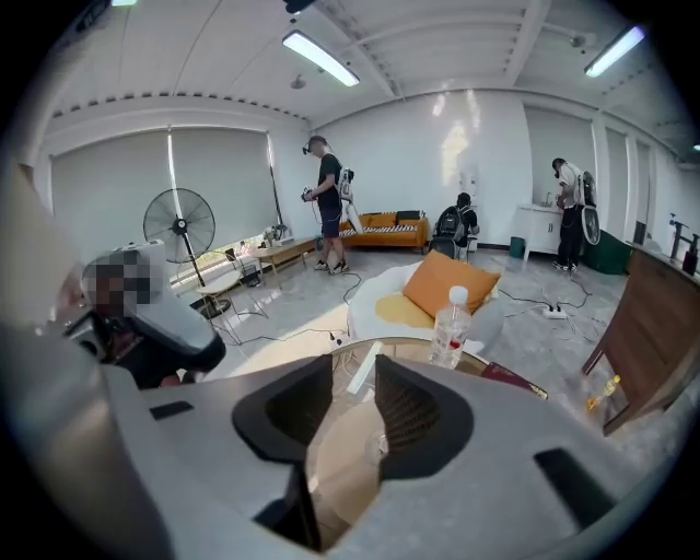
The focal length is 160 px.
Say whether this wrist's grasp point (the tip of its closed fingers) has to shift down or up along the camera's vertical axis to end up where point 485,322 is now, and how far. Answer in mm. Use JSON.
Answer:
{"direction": "down", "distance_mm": 161}

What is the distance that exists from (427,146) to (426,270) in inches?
102.26

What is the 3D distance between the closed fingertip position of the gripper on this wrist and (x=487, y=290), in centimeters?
90.5

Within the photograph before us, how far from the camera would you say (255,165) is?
246.8cm

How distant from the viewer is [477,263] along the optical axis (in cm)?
195.4

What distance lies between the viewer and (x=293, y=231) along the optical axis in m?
3.231

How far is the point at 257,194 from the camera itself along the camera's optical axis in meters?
2.655

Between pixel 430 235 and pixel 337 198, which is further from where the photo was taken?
pixel 430 235

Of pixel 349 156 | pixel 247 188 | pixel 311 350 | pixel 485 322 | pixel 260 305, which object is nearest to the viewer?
pixel 485 322

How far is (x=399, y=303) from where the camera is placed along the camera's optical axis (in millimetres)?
1053

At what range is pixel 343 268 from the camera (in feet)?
7.498

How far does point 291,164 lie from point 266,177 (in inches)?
23.25

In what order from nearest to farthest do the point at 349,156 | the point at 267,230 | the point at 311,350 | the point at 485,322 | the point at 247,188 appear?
the point at 485,322 → the point at 311,350 → the point at 267,230 → the point at 247,188 → the point at 349,156

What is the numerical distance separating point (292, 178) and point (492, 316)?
3.723 m

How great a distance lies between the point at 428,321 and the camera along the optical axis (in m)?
0.852

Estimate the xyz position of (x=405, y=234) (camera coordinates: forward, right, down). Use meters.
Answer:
(2.491, 0.840, -0.645)

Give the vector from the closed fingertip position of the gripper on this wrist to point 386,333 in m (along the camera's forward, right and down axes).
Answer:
(0.698, 0.184, 0.240)

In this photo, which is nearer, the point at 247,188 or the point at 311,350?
the point at 311,350

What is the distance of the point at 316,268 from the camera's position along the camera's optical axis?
252.2 cm

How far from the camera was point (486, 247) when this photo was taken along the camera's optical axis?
7.918 ft

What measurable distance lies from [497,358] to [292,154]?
4.241 metres

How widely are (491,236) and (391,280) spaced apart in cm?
243.1

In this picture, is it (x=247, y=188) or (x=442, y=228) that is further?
(x=247, y=188)

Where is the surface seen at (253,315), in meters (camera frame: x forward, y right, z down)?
(1.562, -1.038, 0.422)

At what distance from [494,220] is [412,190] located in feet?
4.985

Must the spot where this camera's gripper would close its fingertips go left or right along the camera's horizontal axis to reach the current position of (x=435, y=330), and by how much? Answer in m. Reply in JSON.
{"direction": "right", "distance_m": 0.186}

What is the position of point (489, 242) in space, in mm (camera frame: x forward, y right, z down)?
(2347, 2384, -577)
